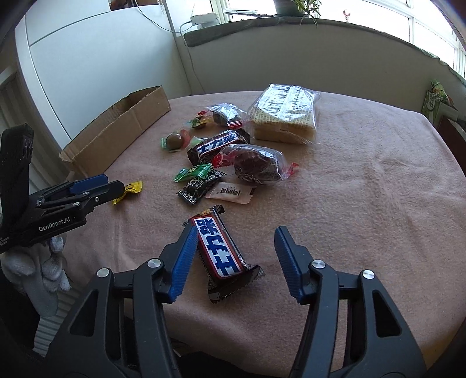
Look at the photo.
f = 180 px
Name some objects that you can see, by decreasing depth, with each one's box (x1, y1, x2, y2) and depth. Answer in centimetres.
round brown candy: [165, 133, 183, 150]; 24.6 cm
cardboard box: [60, 86, 170, 177]; 23.2 cm
brown snack in clear wrapper: [187, 129, 250, 165]; 20.4 cm
yellow wrapped candy: [112, 181, 142, 205]; 20.2 cm
green wrapped candy: [174, 163, 212, 182]; 18.7 cm
black candy wrapper: [177, 168, 226, 204]; 17.8 cm
brown snack in clear wrapper: [212, 145, 299, 184]; 15.9 cm
brown snack in clear wrapper: [183, 205, 265, 303]; 11.0 cm

